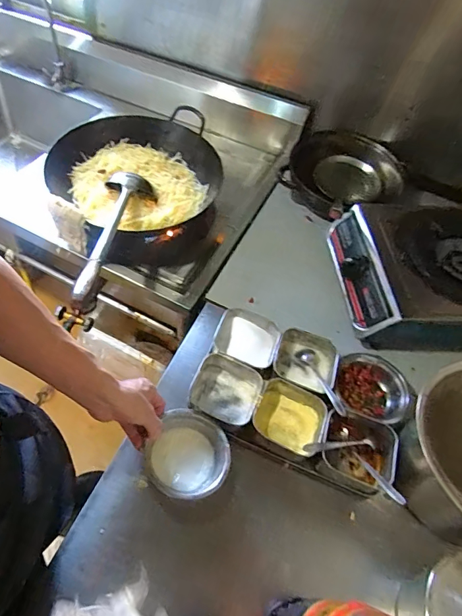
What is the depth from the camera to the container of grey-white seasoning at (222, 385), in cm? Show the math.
Edges: (195, 375), (257, 404)
Actual span across the view ≈ 11.3 cm
Span in pixels = √((257 - 195)² + (404 - 375)²) = 68 px
Focal length ≈ 410 px
Distance = focal length · actual span / span in pixels = 410 · 11.3 / 68 = 68.1 cm
